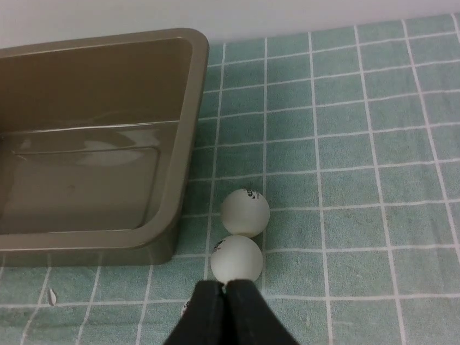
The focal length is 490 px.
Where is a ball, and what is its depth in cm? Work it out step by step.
Position in the image: (236, 259)
Endpoints: (209, 260), (263, 256)
Span in pixels = sqrt((263 - 209)^2 + (260 - 256)^2) = 54 px
True span: about 4.1 cm
Distance = focal length * true span / span in pixels = 490 * 4.1 / 54 = 37.2 cm
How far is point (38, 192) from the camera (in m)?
0.50
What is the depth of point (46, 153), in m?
0.54
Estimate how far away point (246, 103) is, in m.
0.51
